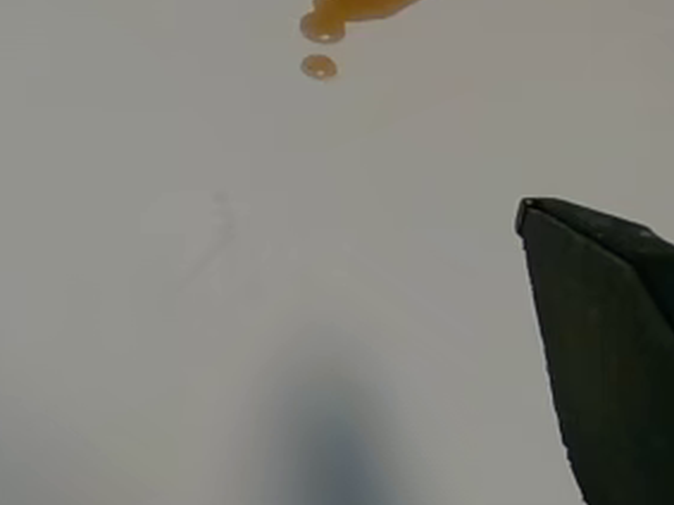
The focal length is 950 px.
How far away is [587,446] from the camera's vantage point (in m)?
0.112

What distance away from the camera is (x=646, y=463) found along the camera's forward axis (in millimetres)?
98

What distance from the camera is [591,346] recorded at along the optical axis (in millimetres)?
111

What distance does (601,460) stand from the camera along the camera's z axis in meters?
0.109
